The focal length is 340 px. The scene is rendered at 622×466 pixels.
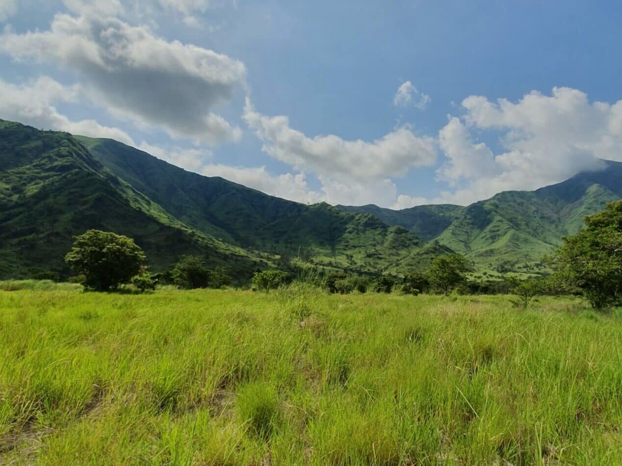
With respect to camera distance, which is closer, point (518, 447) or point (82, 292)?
point (518, 447)

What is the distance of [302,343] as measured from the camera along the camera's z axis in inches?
162

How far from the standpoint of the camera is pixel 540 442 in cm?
192

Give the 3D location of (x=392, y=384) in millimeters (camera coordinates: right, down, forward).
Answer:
(721, 1290, 2824)

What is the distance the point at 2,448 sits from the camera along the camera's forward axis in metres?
2.35

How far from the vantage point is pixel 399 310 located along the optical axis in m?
7.37

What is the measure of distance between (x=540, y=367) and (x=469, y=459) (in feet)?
5.52

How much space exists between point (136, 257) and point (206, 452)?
122 ft

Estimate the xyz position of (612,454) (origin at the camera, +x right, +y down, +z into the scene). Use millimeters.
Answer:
(1635, 1199, 1688)

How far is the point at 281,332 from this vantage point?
453 cm

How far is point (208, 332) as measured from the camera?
4.48 m

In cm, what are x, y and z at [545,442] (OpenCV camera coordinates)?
(150, 133, 202)

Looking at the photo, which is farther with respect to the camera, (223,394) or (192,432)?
(223,394)

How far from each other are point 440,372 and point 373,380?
2.09 ft

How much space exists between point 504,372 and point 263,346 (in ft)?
8.25

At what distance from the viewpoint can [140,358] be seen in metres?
3.58

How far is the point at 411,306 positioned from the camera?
860 cm

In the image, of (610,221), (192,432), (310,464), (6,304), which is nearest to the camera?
(310,464)

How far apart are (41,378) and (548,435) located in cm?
385

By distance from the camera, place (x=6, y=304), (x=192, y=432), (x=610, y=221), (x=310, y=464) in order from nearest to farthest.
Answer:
(x=310, y=464), (x=192, y=432), (x=6, y=304), (x=610, y=221)

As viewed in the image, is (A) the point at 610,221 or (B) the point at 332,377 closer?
(B) the point at 332,377

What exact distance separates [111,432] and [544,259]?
21876mm

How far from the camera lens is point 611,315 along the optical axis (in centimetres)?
1027
